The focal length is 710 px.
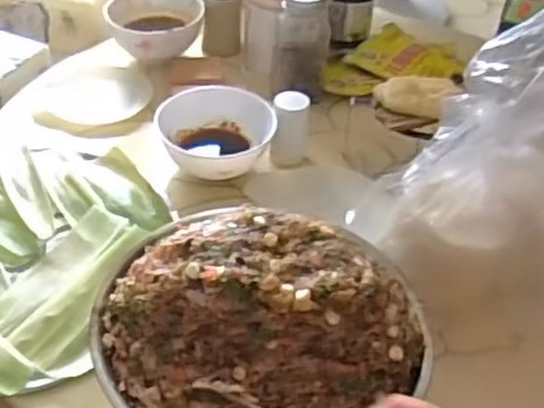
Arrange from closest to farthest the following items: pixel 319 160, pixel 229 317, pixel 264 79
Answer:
1. pixel 229 317
2. pixel 319 160
3. pixel 264 79

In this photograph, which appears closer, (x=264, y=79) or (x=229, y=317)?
(x=229, y=317)

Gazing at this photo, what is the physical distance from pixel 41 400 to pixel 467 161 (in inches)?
13.79

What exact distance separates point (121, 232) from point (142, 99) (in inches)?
8.17

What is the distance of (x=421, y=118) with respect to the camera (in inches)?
25.10

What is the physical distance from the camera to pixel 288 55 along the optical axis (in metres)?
0.740

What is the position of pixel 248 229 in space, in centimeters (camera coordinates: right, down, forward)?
(-1.6, 1.7, 46.7)

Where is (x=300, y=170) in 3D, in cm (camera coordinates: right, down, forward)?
(2.5, -3.0, 68.6)

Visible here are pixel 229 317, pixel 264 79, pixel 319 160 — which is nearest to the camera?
pixel 229 317

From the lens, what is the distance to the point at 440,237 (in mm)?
514

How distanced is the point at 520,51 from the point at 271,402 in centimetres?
27.4

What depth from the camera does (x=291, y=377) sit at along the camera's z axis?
1.473 feet

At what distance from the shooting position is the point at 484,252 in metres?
0.509

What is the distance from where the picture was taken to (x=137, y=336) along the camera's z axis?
46.1 cm

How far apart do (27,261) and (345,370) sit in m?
0.286

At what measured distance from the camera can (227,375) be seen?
45.0 centimetres

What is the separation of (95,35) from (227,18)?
0.172 meters

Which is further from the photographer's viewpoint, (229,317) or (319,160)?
(319,160)

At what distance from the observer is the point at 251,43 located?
2.583 ft

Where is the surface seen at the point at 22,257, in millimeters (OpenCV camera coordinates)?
(-210, 45, 573)

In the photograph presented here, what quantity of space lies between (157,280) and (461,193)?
235 mm

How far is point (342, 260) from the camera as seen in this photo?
45.6 centimetres
